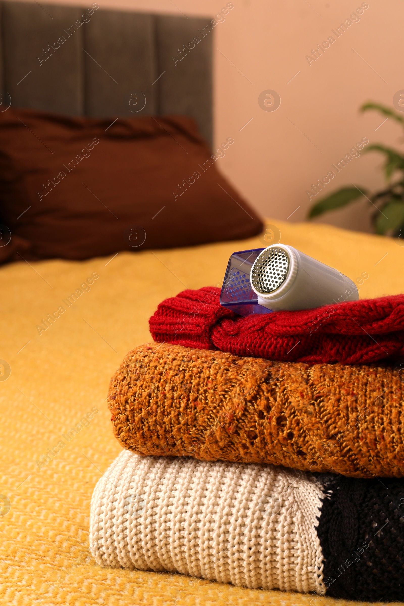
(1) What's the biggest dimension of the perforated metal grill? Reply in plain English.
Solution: 4 centimeters.
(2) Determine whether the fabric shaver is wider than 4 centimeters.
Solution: yes
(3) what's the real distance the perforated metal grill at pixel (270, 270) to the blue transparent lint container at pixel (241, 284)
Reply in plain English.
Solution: Around 5 centimeters, point to point.
